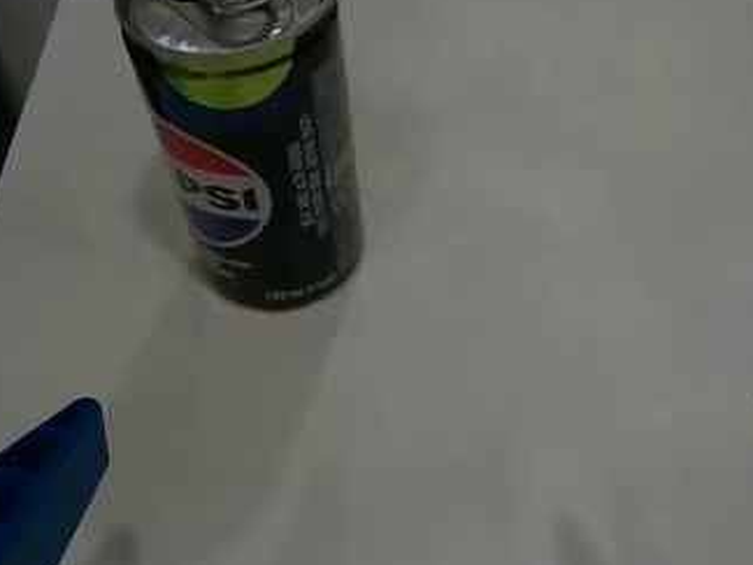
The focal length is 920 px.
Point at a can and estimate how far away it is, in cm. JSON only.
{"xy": [247, 117], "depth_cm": 21.1}
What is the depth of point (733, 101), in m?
0.335
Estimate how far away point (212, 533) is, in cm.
22.7
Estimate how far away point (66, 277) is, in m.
0.279
